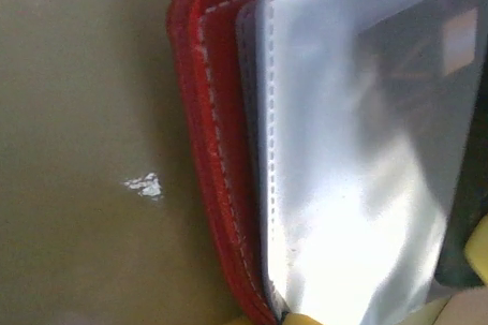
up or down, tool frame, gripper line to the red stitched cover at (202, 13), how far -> up: 2.5 inches
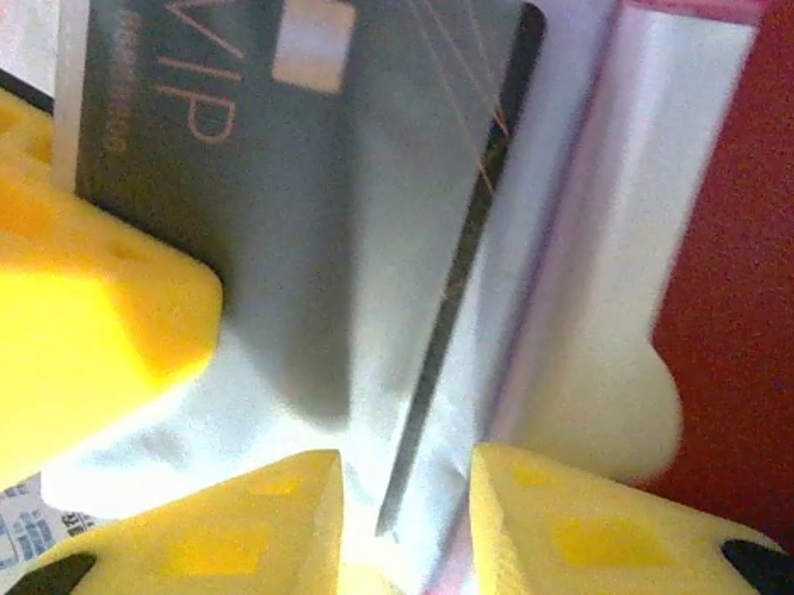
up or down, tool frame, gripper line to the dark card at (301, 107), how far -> up: 1.9 inches
